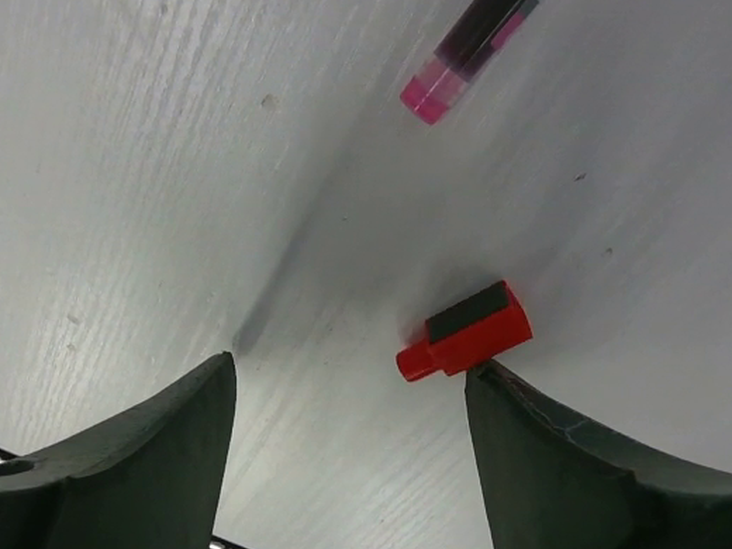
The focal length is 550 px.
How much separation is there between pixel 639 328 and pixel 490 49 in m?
0.081

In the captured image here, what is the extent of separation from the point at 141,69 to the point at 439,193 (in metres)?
0.070

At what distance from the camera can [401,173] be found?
4.93 inches

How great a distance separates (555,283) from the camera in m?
0.136

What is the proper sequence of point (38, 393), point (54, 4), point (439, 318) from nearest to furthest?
point (54, 4), point (439, 318), point (38, 393)

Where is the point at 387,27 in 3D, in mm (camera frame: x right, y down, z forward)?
(4, -49, 111)

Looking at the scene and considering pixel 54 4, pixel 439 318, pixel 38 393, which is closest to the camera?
pixel 54 4

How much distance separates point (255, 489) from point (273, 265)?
0.087 metres

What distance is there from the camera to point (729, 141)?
0.117 meters

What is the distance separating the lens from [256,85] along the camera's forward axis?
0.118 metres

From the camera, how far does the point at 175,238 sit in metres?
0.137

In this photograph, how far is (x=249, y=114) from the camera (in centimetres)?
12.1

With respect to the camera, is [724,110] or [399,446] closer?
[724,110]

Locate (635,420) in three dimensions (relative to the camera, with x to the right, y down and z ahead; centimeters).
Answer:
(7.7, 4.2, 15.6)

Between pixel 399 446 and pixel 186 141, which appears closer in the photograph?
pixel 186 141

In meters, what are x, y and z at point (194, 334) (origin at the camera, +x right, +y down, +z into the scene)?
(-0.047, 0.017, 0.151)

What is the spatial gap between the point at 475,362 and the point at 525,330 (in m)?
0.016

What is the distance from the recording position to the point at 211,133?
0.404ft

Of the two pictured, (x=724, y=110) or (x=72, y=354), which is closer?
(x=724, y=110)

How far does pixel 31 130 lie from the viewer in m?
0.125

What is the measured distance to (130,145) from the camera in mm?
126

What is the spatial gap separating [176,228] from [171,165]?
0.016 m

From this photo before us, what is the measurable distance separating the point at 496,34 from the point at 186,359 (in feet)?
0.376
